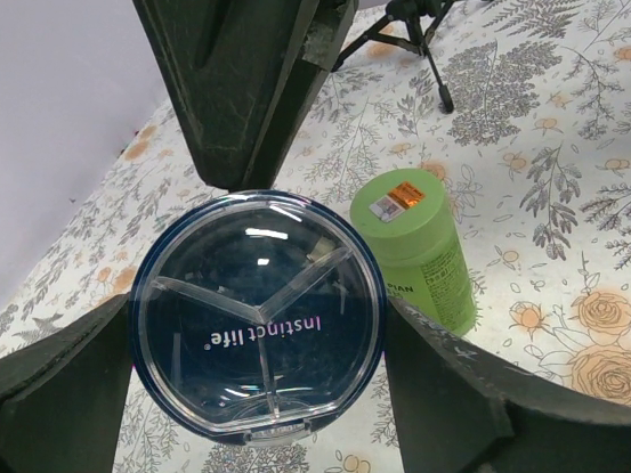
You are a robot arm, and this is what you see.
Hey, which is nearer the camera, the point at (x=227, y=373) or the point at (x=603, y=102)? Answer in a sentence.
Comparing how far the point at (x=227, y=373) and the point at (x=603, y=102) are from the camera, the nearer is the point at (x=227, y=373).
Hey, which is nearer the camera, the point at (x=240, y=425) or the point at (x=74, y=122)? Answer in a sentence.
Comparing how far the point at (x=240, y=425) and the point at (x=74, y=122) are from the camera, the nearer is the point at (x=240, y=425).
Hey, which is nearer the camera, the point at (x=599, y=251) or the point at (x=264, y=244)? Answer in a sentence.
Comparing how far the point at (x=599, y=251) and the point at (x=264, y=244) are from the camera, the nearer is the point at (x=264, y=244).
